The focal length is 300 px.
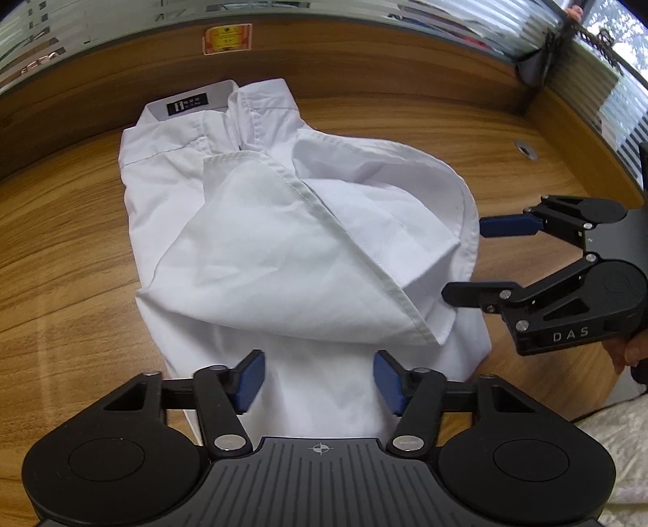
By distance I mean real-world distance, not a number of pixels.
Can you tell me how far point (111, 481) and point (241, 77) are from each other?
0.447 meters

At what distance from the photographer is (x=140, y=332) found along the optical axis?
208 mm

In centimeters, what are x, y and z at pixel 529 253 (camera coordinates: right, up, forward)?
(28.2, 3.1, 34.6)

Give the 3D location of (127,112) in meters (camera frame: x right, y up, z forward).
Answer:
(-0.272, 0.227, 0.311)

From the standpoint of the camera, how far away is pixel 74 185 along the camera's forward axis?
0.861 feet

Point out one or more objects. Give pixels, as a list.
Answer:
- wooden desk (60, 251)
- cable grommet (525, 149)
- white shirt (259, 251)
- red-orange sticker (227, 37)

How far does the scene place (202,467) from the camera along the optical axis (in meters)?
0.049

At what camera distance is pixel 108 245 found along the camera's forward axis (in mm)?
239

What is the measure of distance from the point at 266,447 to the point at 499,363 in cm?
27.2

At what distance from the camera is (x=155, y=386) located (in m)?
0.078

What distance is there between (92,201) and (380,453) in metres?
0.357

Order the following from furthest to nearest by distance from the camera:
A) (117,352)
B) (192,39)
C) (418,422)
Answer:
1. (192,39)
2. (117,352)
3. (418,422)

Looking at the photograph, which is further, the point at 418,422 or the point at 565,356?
the point at 565,356

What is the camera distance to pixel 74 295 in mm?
205

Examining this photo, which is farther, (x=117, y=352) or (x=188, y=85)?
(x=188, y=85)

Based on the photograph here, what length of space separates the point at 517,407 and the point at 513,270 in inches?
12.26

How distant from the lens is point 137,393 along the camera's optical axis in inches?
3.00

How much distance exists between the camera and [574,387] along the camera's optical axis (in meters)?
0.255
